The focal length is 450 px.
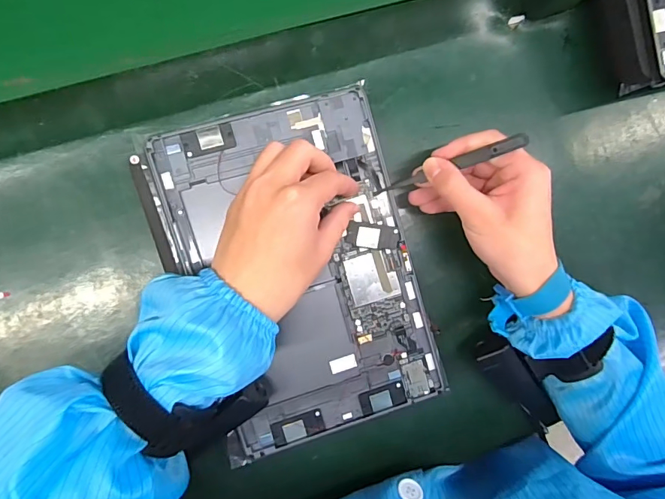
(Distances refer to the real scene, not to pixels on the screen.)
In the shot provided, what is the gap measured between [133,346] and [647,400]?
0.35 metres

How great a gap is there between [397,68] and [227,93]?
0.449 ft

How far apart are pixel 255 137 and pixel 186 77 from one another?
69 millimetres

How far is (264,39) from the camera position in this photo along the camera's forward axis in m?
0.35

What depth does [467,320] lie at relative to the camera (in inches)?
15.11

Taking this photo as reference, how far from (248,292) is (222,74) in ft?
0.59

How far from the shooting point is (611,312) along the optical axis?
0.30m

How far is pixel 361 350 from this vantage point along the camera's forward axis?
0.36m

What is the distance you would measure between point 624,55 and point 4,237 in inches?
19.27

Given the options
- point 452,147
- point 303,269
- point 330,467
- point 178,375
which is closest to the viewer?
point 178,375

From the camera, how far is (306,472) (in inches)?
16.40

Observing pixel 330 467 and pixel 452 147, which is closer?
pixel 452 147

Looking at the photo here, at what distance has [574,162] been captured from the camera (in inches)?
14.82

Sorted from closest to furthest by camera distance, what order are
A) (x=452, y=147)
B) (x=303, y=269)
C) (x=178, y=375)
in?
(x=178, y=375) → (x=303, y=269) → (x=452, y=147)

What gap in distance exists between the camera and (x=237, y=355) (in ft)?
0.85

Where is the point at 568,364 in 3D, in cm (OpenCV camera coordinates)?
(17.6, 8.6, 31.8)

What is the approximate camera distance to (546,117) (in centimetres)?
37.4

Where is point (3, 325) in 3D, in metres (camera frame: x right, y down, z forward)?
(-0.240, 0.056, 0.348)

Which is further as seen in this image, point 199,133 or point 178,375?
point 199,133

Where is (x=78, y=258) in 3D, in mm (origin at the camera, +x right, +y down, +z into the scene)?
(-190, 6, 352)

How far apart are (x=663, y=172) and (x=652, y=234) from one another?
0.188ft

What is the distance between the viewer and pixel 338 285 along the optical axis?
13.96 inches

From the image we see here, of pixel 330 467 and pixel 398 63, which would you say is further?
pixel 330 467
